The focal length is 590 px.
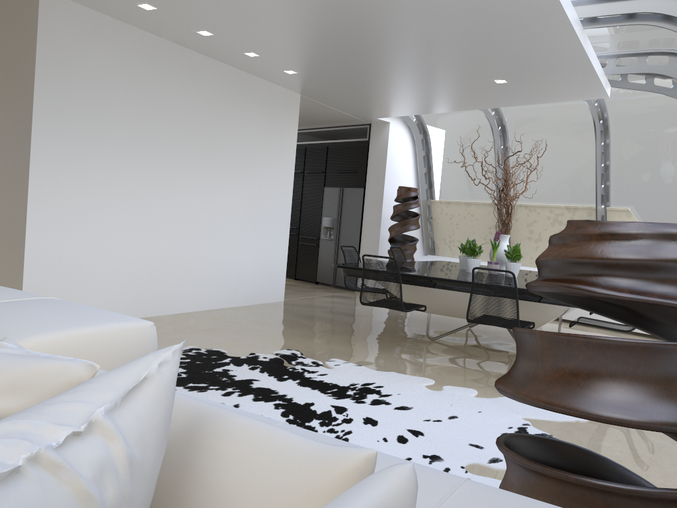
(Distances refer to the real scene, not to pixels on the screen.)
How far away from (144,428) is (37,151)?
16.5 feet

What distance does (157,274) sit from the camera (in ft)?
20.6

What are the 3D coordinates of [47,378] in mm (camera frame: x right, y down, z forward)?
(-455, 195, 917)

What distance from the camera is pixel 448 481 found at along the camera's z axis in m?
1.15

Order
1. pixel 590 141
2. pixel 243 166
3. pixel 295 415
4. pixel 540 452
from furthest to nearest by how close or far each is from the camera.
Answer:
pixel 590 141 → pixel 243 166 → pixel 295 415 → pixel 540 452

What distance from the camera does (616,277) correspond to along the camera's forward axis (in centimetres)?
141

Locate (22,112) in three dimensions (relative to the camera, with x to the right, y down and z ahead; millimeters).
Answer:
(-2699, -1207, 5013)

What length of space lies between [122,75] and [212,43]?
3.26ft

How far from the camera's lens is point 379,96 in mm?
7883

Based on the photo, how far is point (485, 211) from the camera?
32.1 feet

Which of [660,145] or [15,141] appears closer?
[15,141]

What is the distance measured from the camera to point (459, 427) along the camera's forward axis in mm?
3498

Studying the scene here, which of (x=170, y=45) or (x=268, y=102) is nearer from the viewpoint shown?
(x=170, y=45)

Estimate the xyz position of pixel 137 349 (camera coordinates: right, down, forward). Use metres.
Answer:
(-0.55, 0.26, 1.60)

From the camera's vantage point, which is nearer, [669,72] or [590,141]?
[669,72]

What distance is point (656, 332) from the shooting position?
1.81 metres

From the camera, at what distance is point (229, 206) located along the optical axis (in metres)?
7.15

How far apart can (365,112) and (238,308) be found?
372 centimetres

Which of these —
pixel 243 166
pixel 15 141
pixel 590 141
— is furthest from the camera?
pixel 590 141

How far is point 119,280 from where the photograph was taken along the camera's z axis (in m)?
5.86

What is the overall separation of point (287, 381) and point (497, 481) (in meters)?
1.78

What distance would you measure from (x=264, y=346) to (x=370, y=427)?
212 centimetres

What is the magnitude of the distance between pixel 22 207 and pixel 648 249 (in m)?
5.02
